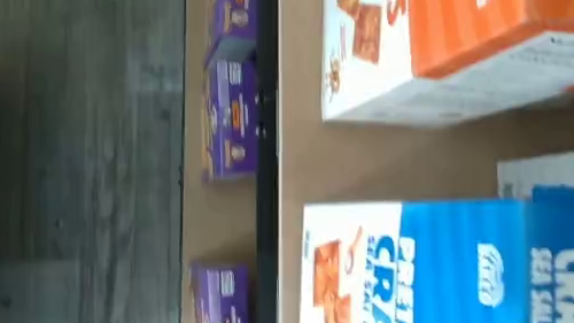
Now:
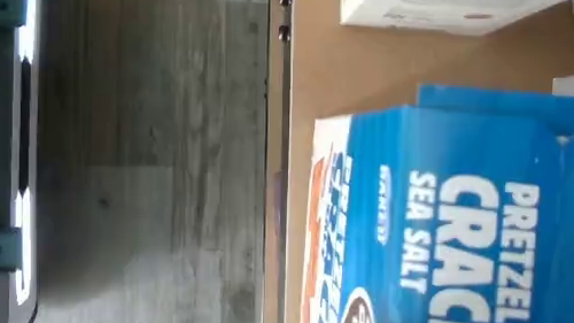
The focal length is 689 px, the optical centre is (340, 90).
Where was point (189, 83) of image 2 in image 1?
[99, 173]
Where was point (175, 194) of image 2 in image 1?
[82, 291]
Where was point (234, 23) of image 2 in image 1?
[146, 112]
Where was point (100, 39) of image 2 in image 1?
[4, 131]
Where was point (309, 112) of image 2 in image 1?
[298, 199]
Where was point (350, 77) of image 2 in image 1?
[333, 167]
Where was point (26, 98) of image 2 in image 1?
out of view
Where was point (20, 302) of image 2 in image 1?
out of view
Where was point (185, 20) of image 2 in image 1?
[95, 109]
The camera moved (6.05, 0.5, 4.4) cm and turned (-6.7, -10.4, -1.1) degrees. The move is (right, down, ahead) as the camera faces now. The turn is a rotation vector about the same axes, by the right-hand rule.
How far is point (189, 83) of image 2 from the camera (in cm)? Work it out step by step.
In image 1: (99, 173)
Lens distortion: small
With the camera's turn undone = (99, 173) rotated by (6.7, 10.4, 1.1) degrees = (233, 87)
Parallax in x = 233 − 189 = 44 px
Pixels from centre = 233 − 340 = -107 px
Depth = (focal length × move right − pixels from centre × move ahead) / parallax = (689 × 6.05 − (-107) × 4.4) / 44 = (4168.45 − (-470.8)) / 44 = 4639.25 / 44 = 105.4 cm
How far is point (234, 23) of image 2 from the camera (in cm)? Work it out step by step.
In image 1: (146, 112)
Lens distortion: small
With the camera's turn undone = (146, 112) rotated by (6.7, 10.4, 1.1) degrees = (276, 29)
Parallax in x = 276 − 234 = 42 px
Pixels from centre = 276 − 340 = -64 px
Depth = (focal length × move right − pixels from centre × move ahead) / parallax = (689 × 6.05 − (-64) × 4.4) / 42 = (4168.45 − (-281.6)) / 42 = 4450.05 / 42 = 106.0 cm
